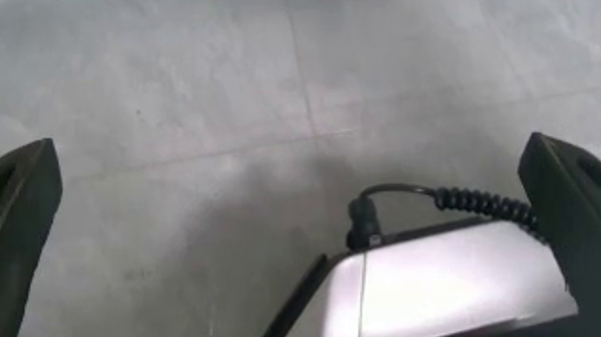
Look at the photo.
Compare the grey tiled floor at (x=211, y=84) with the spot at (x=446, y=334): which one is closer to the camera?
The spot at (x=446, y=334)
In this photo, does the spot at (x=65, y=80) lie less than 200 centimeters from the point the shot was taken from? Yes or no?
Yes
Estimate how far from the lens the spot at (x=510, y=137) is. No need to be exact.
86 centimeters
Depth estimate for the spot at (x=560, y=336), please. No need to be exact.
57 centimeters
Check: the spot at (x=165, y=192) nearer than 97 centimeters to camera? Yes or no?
Yes
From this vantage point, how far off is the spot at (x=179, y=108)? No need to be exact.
80 centimeters
